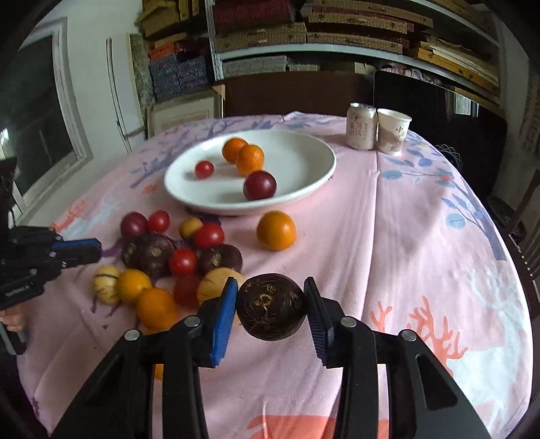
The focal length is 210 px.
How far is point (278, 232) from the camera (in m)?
0.188
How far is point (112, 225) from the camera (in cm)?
26.4
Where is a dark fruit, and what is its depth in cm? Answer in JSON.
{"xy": [270, 302], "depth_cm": 10.3}
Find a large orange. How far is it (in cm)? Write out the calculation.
Location: (276, 229)
Edge pixels: (256, 230), (295, 230)
Size in the image = 295 - 256 = 39 px
True size ≈ 3.7 cm
Depth = focal length × true size / size in the image = 210 × 3.7 / 39 = 19.9 cm
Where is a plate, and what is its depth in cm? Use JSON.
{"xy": [300, 162], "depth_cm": 32.4}
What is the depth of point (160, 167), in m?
0.387
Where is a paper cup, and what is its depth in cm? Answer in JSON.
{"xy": [392, 122], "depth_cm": 30.0}
